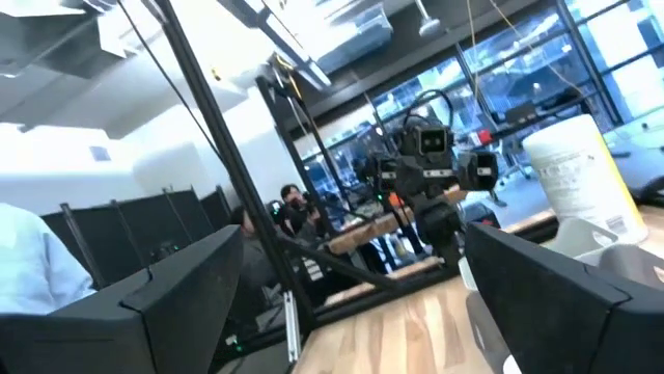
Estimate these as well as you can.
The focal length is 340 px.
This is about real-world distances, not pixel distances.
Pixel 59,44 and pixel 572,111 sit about 4.97 m from each other.
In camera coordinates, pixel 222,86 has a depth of 2.74 m.
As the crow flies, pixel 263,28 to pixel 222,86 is 0.63 m.
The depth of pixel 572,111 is 3.95 m.
